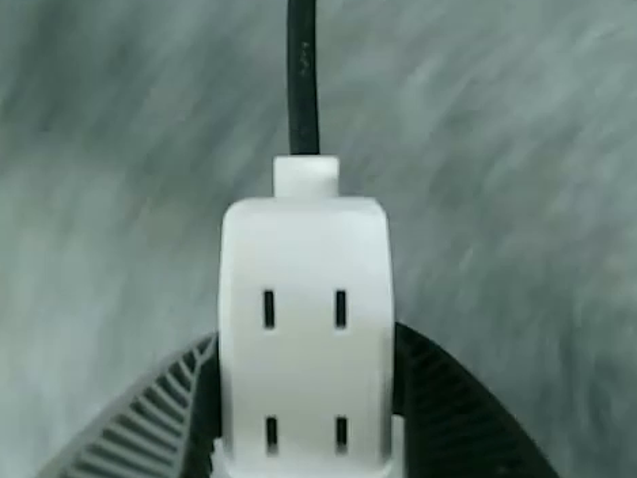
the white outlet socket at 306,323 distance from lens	107 mm
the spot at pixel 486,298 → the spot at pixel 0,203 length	136 mm
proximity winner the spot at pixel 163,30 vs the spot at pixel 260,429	The spot at pixel 260,429
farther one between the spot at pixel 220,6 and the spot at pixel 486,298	The spot at pixel 486,298
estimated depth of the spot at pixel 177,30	152 mm
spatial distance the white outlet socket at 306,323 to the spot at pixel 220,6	86 mm
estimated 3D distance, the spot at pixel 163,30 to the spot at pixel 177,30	3 mm
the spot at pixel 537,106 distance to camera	156 mm
